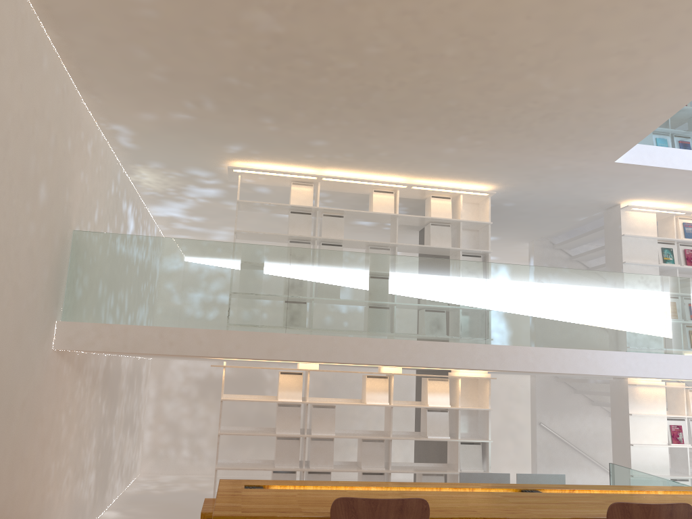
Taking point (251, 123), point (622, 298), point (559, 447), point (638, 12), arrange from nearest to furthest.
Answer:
1. point (638, 12)
2. point (251, 123)
3. point (622, 298)
4. point (559, 447)

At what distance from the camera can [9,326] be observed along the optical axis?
3816 mm

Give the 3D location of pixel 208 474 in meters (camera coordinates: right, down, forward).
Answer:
(-2.24, 3.49, 9.75)

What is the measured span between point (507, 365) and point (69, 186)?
13.1ft

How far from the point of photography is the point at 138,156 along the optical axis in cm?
632

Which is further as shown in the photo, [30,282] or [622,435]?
[622,435]

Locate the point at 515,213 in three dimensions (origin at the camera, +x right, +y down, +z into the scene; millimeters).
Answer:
(2232, -599, 7871)

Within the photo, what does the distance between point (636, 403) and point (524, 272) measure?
2478 millimetres

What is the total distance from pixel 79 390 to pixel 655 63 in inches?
218

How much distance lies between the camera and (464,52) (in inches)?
166

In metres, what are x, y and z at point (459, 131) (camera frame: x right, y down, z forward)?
(1.02, -1.15, 5.36)

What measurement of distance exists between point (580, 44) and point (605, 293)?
259cm

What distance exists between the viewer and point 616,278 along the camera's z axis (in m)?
5.78

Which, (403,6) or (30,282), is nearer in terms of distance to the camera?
(403,6)

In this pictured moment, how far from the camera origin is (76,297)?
492cm

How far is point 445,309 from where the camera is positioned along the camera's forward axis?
5.44 metres

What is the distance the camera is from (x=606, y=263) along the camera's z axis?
737cm

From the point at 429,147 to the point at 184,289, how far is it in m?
2.62

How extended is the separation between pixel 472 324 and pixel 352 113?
7.11ft

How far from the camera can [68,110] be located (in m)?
4.67

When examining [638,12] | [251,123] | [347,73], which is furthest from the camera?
[251,123]

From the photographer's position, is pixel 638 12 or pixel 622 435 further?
pixel 622 435

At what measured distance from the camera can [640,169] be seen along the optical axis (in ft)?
19.9
